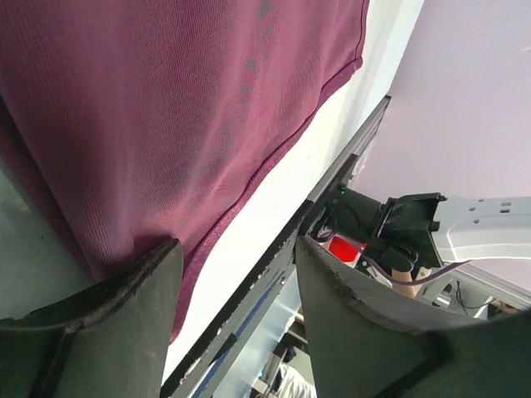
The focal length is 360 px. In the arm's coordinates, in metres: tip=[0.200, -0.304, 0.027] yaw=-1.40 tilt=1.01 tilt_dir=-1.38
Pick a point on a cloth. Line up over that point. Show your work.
Cloth: pixel (142, 103)
Going straight down, the gripper lands at: (194, 224)
Offset right in the picture ≈ -0.013 m
Offset up in the picture ≈ 0.068 m
Picture right, in the arm's axes = (cos(yaw), sin(yaw)) = (cos(-1.40), sin(-1.40)) = (0.170, -0.985)
Picture up, in the arm's axes = (-sin(yaw), cos(yaw)) = (0.985, 0.170)
Move = offset right × picture right + offset up × picture up = -0.013 × (0.170, -0.985) + 0.068 × (0.985, 0.170) = (0.065, 0.024) m
New position = tip + move = (0.200, -0.304) + (0.065, 0.024) = (0.265, -0.280) m
Distance to move = √(0.065² + 0.024²) = 0.069 m
Already lined up (within 0.02 m)? 0.069 ≥ 0.02, so no
